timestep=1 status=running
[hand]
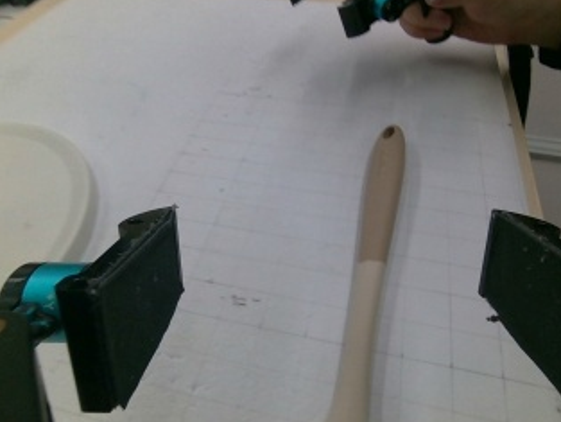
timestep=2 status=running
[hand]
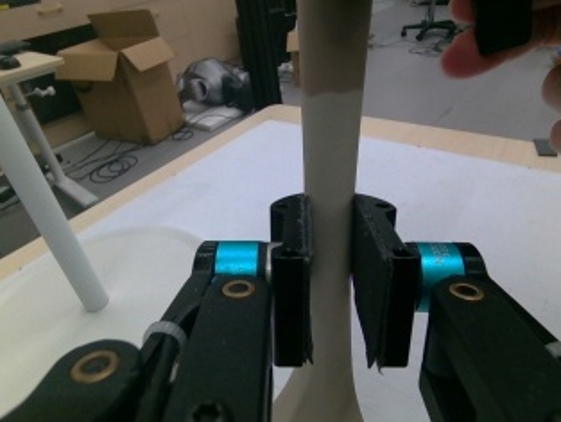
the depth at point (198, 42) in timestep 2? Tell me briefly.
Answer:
286 centimeters or so.
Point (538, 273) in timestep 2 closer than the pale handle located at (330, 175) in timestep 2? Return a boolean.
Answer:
False
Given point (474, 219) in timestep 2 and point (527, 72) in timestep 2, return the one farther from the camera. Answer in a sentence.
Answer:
Point (527, 72) in timestep 2 is farther.
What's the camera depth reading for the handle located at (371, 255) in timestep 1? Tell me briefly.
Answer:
About 22 centimeters.
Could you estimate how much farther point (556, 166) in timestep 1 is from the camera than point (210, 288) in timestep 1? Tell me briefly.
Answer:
Around 93 centimeters, I think.
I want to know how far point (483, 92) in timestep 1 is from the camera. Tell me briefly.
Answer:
Approximately 32 centimeters.
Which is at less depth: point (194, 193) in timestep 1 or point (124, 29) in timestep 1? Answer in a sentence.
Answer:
Point (194, 193) in timestep 1 is closest.
